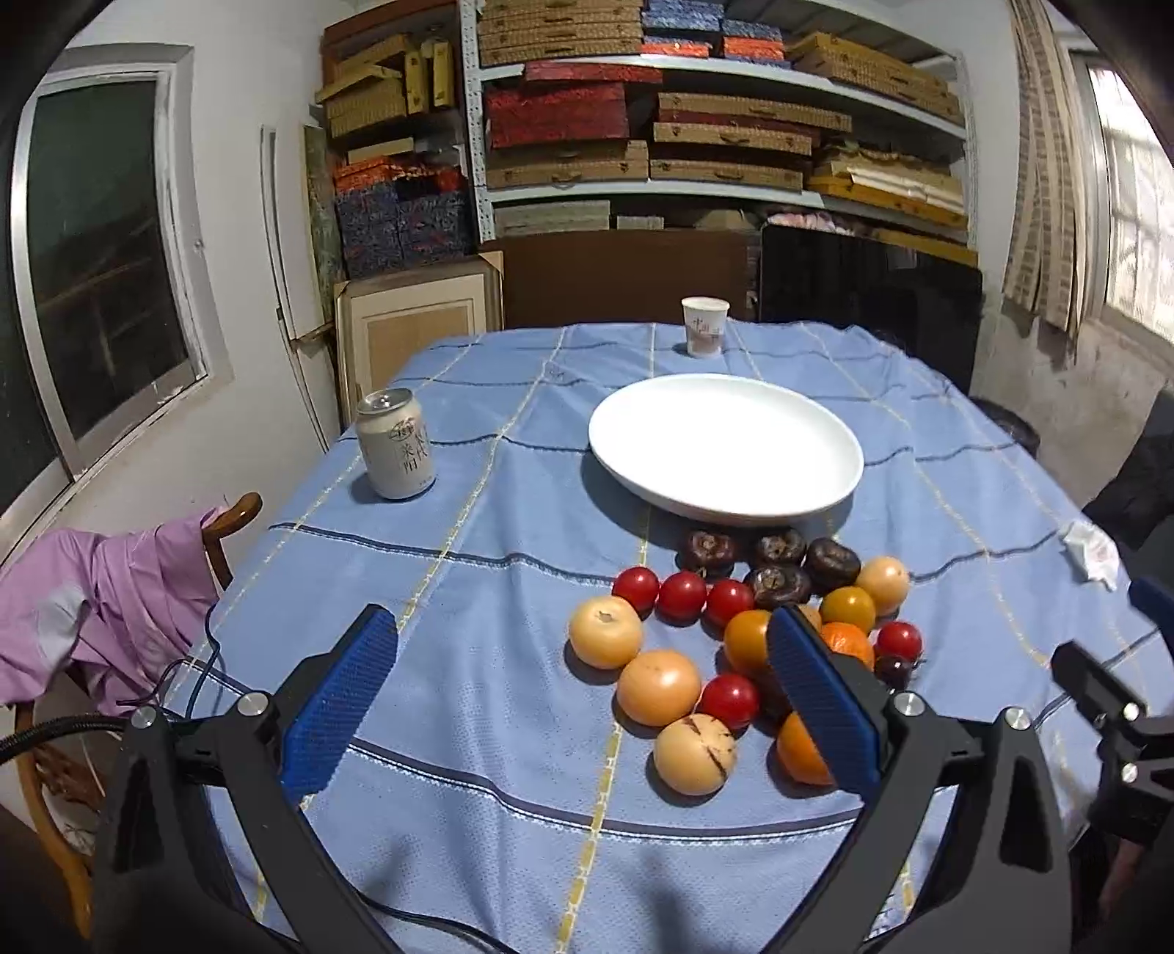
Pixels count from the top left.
Judging by the image, which way, down or up, should the pale yellow round fruit located at column 605, row 630 go to reach the paper cup?
Options: up | down
-> up
With the camera as the reference point, is the paper cup closer or farther than the pale yellow round fruit located at column 605, row 630?
Options: farther | closer
-> farther
If the gripper fingers can only open to 8 cm, is the pale yellow round fruit located at column 605, row 630 narrow enough to fit between them?
Options: No | Yes
-> Yes
